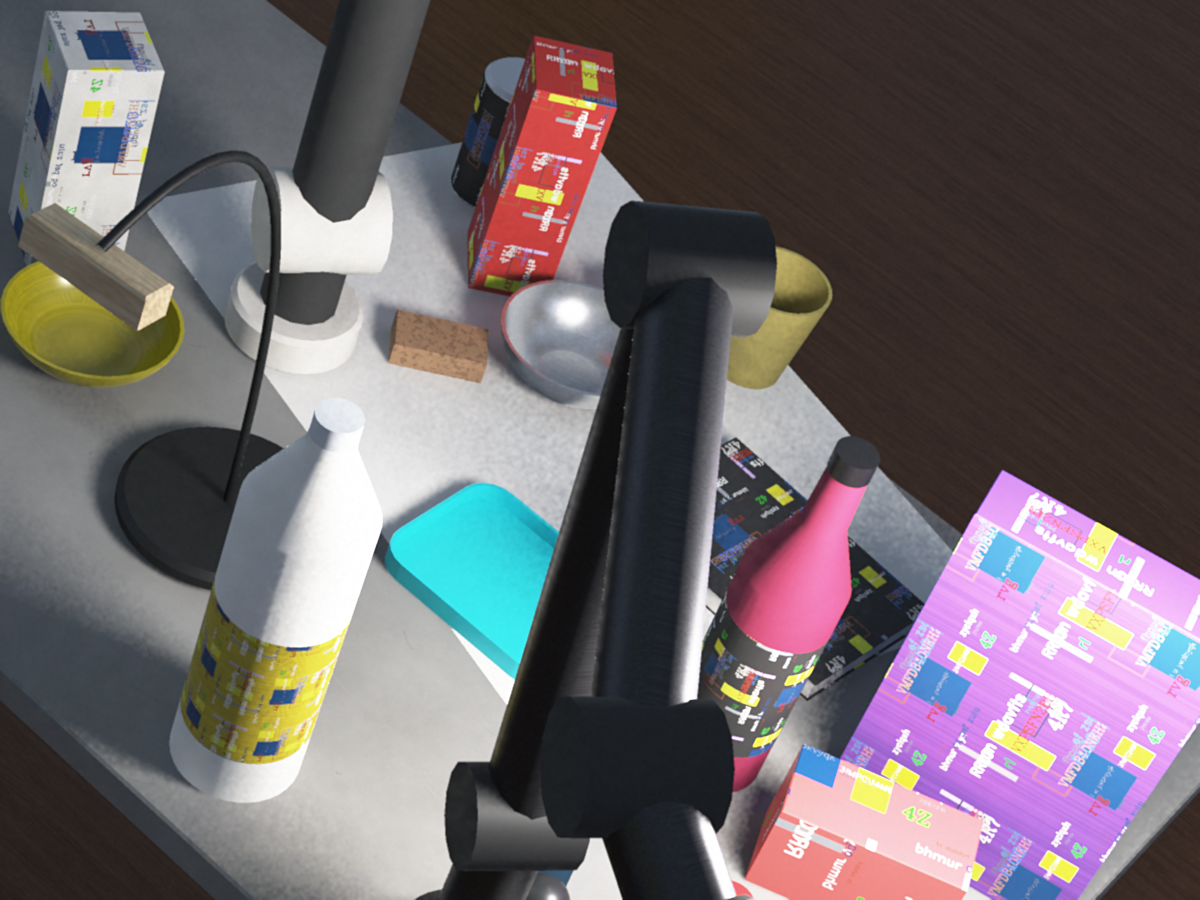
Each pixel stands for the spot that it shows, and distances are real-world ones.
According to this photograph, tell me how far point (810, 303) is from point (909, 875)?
583mm

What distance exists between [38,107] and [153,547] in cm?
36.7

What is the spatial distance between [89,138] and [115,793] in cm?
51.3

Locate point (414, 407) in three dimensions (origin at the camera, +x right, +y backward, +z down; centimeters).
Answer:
(-14.3, -203.7, -3.3)

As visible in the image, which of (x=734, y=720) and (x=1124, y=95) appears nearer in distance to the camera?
(x=734, y=720)

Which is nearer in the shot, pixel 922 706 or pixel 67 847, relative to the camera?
pixel 922 706

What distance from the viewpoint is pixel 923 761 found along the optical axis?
71.05 inches

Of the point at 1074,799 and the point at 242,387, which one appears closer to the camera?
the point at 1074,799

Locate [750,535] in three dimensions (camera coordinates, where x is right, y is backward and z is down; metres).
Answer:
(0.115, -2.017, 0.065)

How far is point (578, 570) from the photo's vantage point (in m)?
1.436

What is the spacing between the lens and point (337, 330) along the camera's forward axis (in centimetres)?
202.1

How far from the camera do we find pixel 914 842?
175.6 centimetres

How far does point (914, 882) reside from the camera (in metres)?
1.748

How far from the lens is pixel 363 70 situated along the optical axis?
6.086 ft

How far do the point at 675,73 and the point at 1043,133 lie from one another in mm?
613

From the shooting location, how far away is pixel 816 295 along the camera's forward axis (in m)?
2.159

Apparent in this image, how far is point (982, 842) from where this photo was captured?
1820 millimetres
